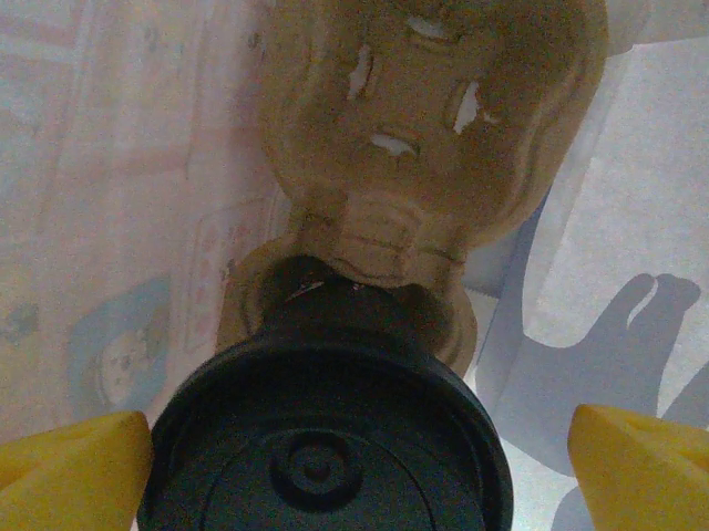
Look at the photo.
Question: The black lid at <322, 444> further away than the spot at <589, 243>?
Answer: Nope

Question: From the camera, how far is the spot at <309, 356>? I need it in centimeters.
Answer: It's about 8.8 cm away.

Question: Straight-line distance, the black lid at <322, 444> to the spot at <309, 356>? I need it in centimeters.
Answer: Roughly 1.7 cm in a straight line.

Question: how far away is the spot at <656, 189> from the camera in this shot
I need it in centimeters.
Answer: Roughly 18.7 cm.

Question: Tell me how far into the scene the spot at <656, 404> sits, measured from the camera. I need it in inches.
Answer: Roughly 8.7 in from the viewpoint.

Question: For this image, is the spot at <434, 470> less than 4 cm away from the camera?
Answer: Nope

